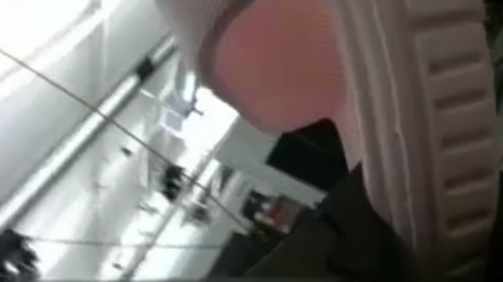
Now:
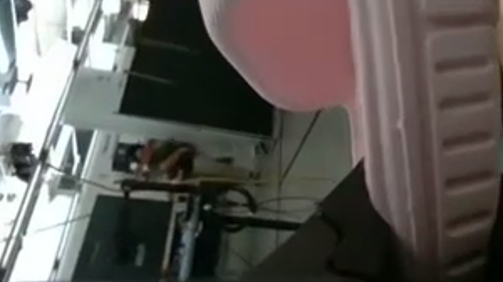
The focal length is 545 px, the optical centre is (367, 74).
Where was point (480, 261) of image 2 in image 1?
on the gripper
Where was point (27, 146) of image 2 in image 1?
[180, 171]
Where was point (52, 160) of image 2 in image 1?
[195, 189]
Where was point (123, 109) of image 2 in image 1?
[269, 161]
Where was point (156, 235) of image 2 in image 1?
out of view
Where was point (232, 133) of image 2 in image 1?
hidden
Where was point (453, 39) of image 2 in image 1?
moved
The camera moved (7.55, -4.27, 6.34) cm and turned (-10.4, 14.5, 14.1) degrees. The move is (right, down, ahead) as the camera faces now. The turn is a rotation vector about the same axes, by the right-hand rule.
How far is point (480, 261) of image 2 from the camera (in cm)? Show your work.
In image 1: it moves with the camera, so can't triangulate
Depth by eye ≈ 7.4 cm
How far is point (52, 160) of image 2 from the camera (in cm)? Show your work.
In image 1: (195, 189)
Lens distortion: small
With the camera's turn undone = (195, 189) rotated by (10.4, -14.5, -14.1) degrees = (61, 155)
Disparity in x = 61 - 52 = 9 px, too small to triangulate
Depth by eye ≈ 400.7 cm
